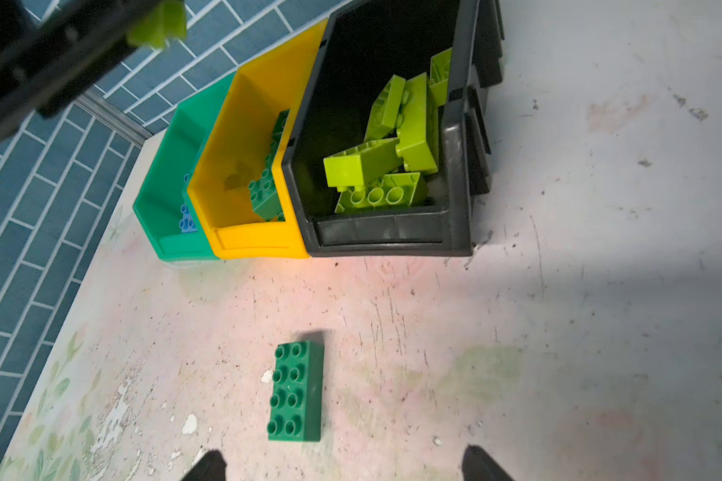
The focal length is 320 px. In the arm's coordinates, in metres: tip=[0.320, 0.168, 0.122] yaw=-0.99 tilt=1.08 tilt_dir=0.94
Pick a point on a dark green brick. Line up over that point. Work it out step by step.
Dark green brick: at (295, 391)
Spot straight below the gripper: (447, 467)
Gap right in the picture ≈ -0.092 m
Gap up in the picture ≈ 0.045 m
Picture right, in the arm's axes = (cos(yaw), sin(yaw)) = (cos(-0.99), sin(-0.99)) = (0.549, -0.836)
Picture up, in the arm's axes = (-sin(yaw), cos(yaw)) = (0.836, 0.549)
Move = gap right × picture right + gap up × picture up = -0.092 × (0.549, -0.836) + 0.045 × (0.836, 0.549) = (-0.013, 0.102) m
New position = tip + move = (0.320, 0.168) + (-0.013, 0.102) = (0.307, 0.270) m
Length of the move = √((-0.013)² + 0.102²) = 0.103 m
Already lined up (within 0.02 m)? 0.103 ≥ 0.02, so no
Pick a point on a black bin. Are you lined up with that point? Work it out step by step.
Black bin: at (383, 232)
Spot straight below the gripper: (447, 467)
Gap right in the picture ≈ -0.007 m
Gap up in the picture ≈ 0.126 m
Picture right, in the arm's axes = (cos(yaw), sin(yaw)) = (cos(-0.99), sin(-0.99)) = (0.549, -0.836)
Picture up, in the arm's axes = (-sin(yaw), cos(yaw)) = (0.836, 0.549)
Move = gap right × picture right + gap up × picture up = -0.007 × (0.549, -0.836) + 0.126 × (0.836, 0.549) = (0.101, 0.075) m
New position = tip + move = (0.320, 0.168) + (0.101, 0.075) = (0.421, 0.243) m
Length of the move = √(0.101² + 0.075²) = 0.126 m
Lined up (within 0.02 m)? 0.126 ≥ 0.02, so no
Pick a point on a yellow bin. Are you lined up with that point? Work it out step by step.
Yellow bin: at (255, 241)
Spot straight below the gripper: (447, 467)
Gap right in the picture ≈ -0.127 m
Gap up in the picture ≈ 0.165 m
Picture right, in the arm's axes = (cos(yaw), sin(yaw)) = (cos(-0.99), sin(-0.99)) = (0.549, -0.836)
Picture up, in the arm's axes = (-sin(yaw), cos(yaw)) = (0.836, 0.549)
Move = gap right × picture right + gap up × picture up = -0.127 × (0.549, -0.836) + 0.165 × (0.836, 0.549) = (0.068, 0.197) m
New position = tip + move = (0.320, 0.168) + (0.068, 0.197) = (0.388, 0.365) m
Length of the move = √(0.068² + 0.197²) = 0.208 m
Lined up (within 0.02 m)? 0.208 ≥ 0.02, so no
